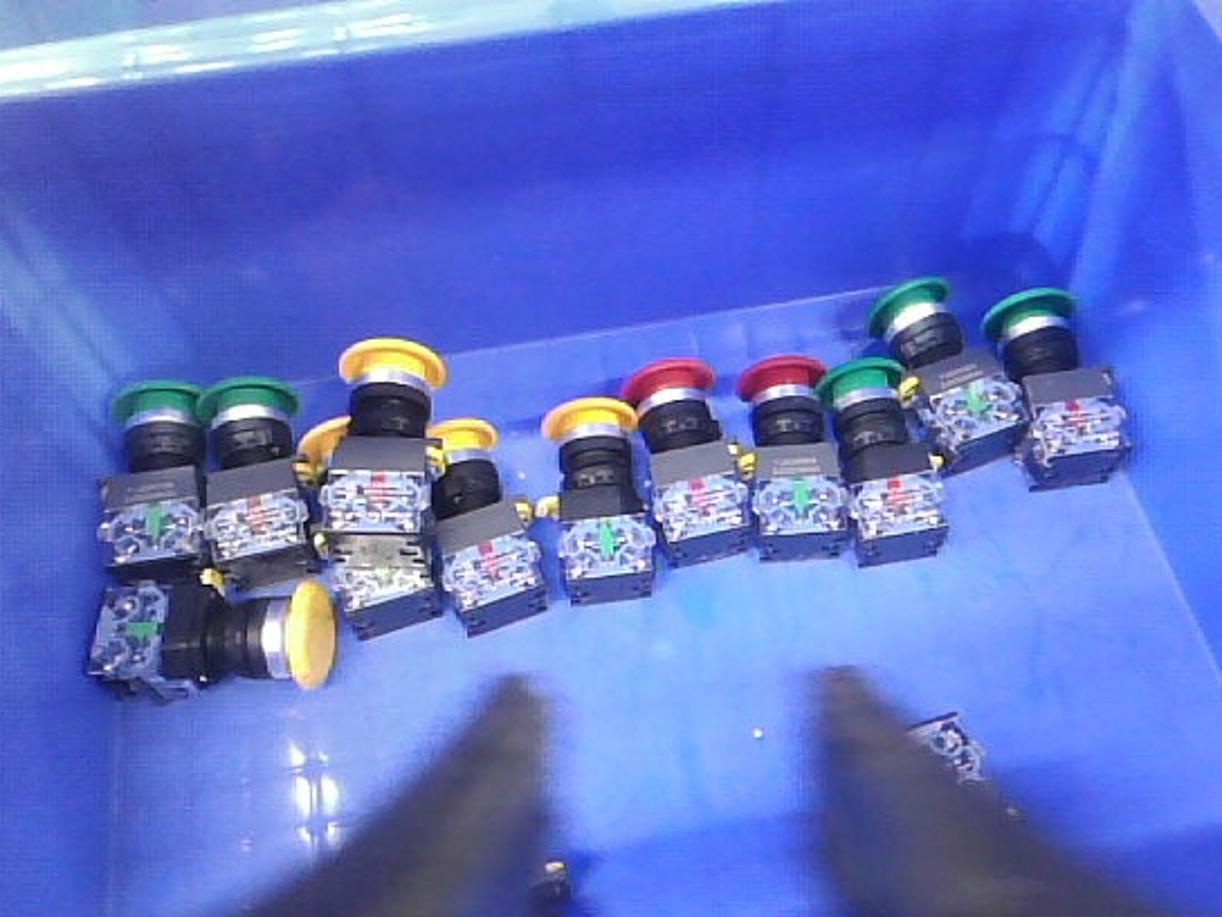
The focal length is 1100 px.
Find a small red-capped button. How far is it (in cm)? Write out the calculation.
Location: (681, 371)
Edge pixels: (623, 388), (711, 368)
Size in pixels = √((711 − 623)² + (388 − 368)²) = 90 px
Actual size ≈ 3.6 cm
Depth = focal length × actual size ÷ size in pixels = 1100 × 3.6 ÷ 90 = 44.0 cm
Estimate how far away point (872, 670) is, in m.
0.411
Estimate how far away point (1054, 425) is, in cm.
42.8
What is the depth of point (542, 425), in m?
0.437
